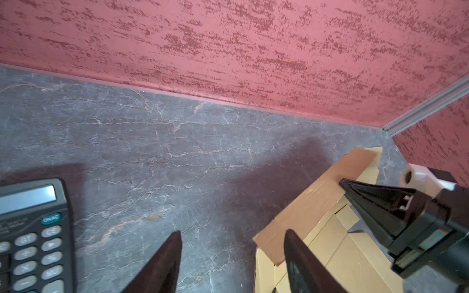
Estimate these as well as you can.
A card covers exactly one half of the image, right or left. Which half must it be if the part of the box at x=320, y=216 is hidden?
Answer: right
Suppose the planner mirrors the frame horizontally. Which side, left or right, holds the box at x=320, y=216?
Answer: left
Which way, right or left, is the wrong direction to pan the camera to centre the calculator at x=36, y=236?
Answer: right
